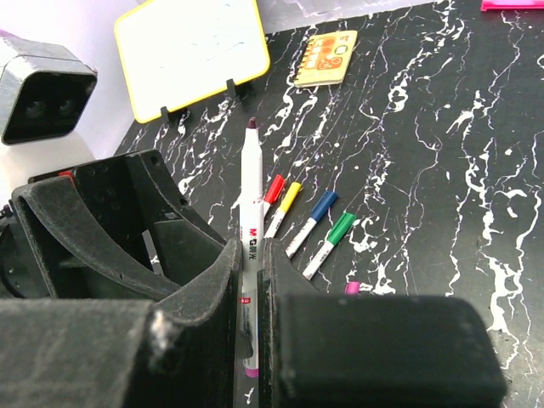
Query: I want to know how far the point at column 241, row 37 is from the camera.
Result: 55.5cm
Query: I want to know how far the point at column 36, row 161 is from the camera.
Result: 16.0cm
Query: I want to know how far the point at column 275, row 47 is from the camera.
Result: 61.0cm
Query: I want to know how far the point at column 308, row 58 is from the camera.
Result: 53.3cm
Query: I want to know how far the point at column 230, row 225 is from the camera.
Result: 46.1cm
